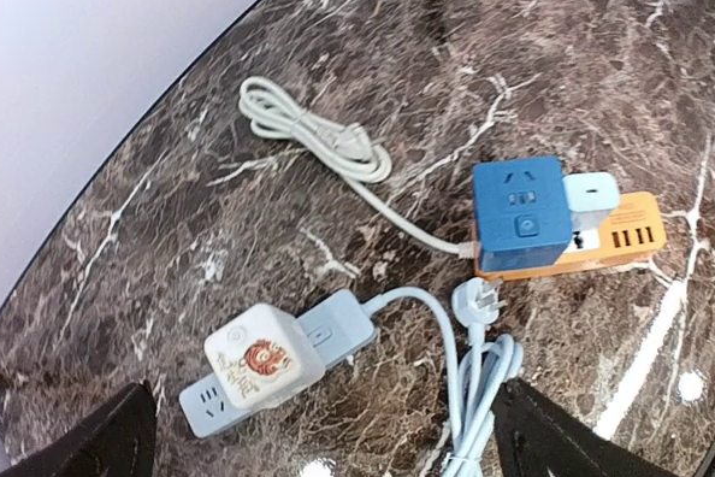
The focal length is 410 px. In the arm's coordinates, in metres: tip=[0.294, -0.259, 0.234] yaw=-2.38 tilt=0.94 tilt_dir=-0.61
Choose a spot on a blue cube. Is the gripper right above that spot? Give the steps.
Blue cube: pixel (520, 215)
Where the gripper would land: (407, 398)
Error right in the picture ≈ 0.086 m
Error up in the picture ≈ 0.099 m
Picture right, in the arm's axes = (cos(yaw), sin(yaw)) = (cos(-2.38), sin(-2.38)) = (-0.724, -0.690)
Picture up, in the arm's axes = (-sin(yaw), cos(yaw)) = (0.690, -0.724)
Move = error right * picture right + error up * picture up = 0.086 * (-0.724, -0.690) + 0.099 * (0.690, -0.724) = (0.006, -0.131) m
New position = tip + move = (0.294, -0.259) + (0.006, -0.131) = (0.300, -0.390) m
Distance to move = sqrt(0.006^2 + (-0.131)^2) = 0.131 m
Lined up (within 0.02 m)? 0.131 >= 0.02, so no
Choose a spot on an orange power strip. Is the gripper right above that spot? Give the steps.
Orange power strip: pixel (633, 247)
Where the gripper would land: (407, 398)
Error right in the picture ≈ 0.188 m
Error up in the picture ≈ 0.082 m
Picture right, in the arm's axes = (cos(yaw), sin(yaw)) = (cos(-2.38), sin(-2.38)) = (-0.724, -0.690)
Picture up, in the arm's axes = (-sin(yaw), cos(yaw)) = (0.690, -0.724)
Move = error right * picture right + error up * picture up = 0.188 * (-0.724, -0.690) + 0.082 * (0.690, -0.724) = (-0.080, -0.189) m
New position = tip + move = (0.294, -0.259) + (-0.080, -0.189) = (0.214, -0.448) m
Distance to move = sqrt((-0.080)^2 + (-0.189)^2) = 0.205 m
Lined up (within 0.02 m)? 0.205 >= 0.02, so no
